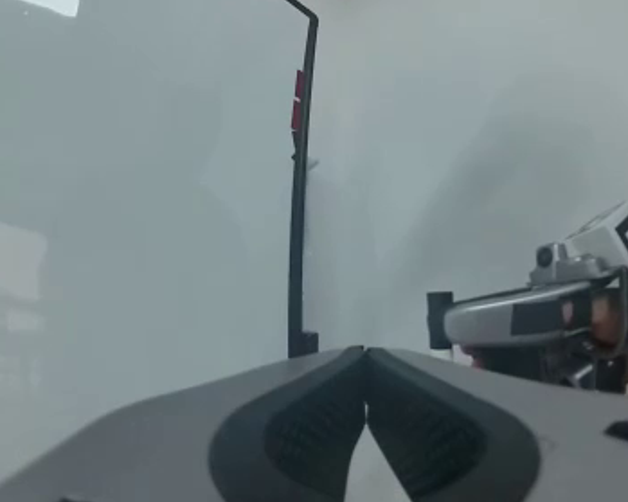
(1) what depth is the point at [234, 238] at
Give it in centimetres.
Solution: 31.7 cm
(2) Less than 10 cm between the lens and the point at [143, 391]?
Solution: No
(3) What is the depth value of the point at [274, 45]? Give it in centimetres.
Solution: 36.0 cm
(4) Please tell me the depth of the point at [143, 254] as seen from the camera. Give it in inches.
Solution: 10.0 in
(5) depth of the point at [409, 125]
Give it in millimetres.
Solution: 642 mm
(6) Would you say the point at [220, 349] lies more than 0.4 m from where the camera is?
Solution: No
